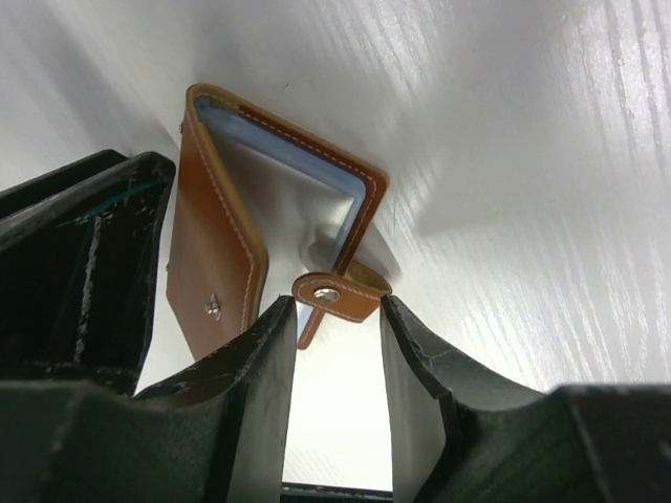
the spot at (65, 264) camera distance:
141 millimeters
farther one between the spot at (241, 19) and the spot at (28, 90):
the spot at (28, 90)
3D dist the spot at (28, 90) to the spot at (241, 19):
110 millimeters
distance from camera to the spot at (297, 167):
157 millimeters
